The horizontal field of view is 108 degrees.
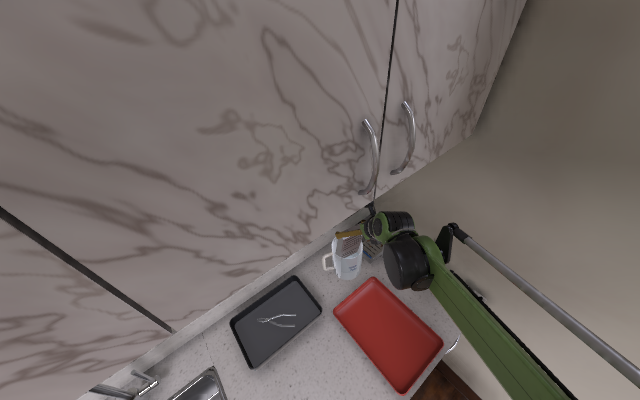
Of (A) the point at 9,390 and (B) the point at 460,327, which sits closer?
(A) the point at 9,390

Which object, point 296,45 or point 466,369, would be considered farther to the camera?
point 466,369

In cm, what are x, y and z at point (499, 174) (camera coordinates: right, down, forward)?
(51.4, -7.3, 67.0)

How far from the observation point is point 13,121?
0.470ft

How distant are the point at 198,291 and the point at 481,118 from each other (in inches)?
30.28

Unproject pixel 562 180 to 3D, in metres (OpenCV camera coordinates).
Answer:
(0.585, -0.047, 0.564)

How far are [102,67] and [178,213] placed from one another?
0.132 metres

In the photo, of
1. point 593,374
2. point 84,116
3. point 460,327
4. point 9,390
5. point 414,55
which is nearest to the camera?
point 84,116

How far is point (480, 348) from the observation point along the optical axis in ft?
1.146

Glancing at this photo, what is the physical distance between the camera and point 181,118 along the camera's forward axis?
0.649 feet

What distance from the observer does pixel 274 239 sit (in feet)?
1.163

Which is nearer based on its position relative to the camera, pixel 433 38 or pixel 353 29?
pixel 353 29

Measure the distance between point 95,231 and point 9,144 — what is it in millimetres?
82

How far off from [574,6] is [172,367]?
141.0cm

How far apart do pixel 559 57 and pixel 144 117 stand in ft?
2.384

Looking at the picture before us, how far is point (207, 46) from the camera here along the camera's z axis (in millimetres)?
184

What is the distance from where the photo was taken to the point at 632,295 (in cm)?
56.1

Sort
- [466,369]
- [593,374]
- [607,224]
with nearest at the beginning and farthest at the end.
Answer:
[607,224], [593,374], [466,369]

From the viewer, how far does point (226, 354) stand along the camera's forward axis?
0.828 m

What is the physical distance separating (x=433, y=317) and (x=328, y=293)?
40.1 cm

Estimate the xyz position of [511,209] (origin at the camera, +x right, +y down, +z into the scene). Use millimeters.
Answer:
(564, 28, 689)

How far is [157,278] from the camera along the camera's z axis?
26.3cm

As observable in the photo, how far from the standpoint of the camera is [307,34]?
22.7cm
